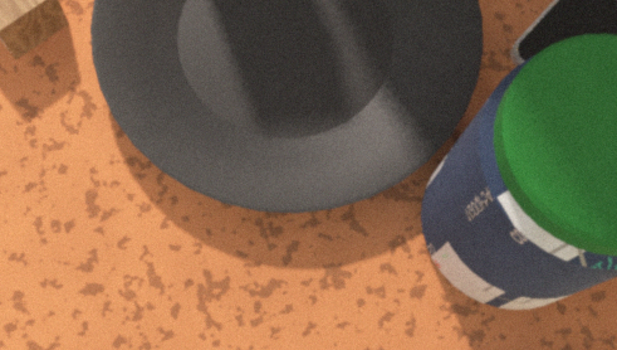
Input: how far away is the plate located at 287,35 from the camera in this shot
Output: Approx. 44.5 cm.
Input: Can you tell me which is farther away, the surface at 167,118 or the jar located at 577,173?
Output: The surface at 167,118.
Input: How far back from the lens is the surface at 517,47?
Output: Approx. 44.7 cm.
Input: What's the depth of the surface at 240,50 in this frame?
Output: Approx. 44.1 cm.
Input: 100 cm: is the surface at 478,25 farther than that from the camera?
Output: No.
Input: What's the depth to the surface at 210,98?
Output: Approx. 43.2 cm.
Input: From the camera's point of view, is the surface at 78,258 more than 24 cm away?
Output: Yes.
